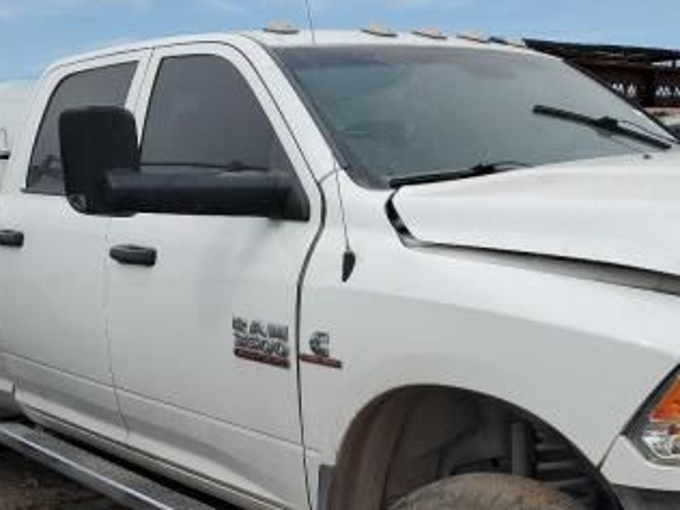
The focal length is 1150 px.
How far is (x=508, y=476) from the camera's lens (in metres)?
2.60

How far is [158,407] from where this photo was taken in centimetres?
365

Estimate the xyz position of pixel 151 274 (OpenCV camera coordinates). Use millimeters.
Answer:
(-567, 62, 3594)

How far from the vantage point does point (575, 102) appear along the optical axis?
393cm

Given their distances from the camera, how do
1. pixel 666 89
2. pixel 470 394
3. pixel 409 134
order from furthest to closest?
1. pixel 666 89
2. pixel 409 134
3. pixel 470 394

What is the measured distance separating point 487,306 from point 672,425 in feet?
1.65

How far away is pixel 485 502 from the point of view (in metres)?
2.50

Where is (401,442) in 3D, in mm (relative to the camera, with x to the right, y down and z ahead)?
(159, 489, 2990)

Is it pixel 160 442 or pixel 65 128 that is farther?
pixel 160 442

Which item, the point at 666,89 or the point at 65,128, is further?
the point at 666,89

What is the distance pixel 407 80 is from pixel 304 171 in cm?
61

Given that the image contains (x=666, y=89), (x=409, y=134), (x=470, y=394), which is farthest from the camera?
(x=666, y=89)

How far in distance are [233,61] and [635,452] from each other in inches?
74.8

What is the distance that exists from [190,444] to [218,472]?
0.16 meters

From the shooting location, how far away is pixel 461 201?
2757 millimetres

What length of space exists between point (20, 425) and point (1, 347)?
14.7 inches

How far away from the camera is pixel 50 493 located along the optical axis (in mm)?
5421

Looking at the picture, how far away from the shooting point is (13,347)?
15.1 ft

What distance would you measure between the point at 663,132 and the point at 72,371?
7.41 ft

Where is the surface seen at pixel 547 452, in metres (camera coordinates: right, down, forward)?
(0.51, 0.49, 2.77)

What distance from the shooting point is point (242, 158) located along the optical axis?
3.50 metres

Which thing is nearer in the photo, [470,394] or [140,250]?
[470,394]

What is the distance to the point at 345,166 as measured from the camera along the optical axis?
3.07 metres
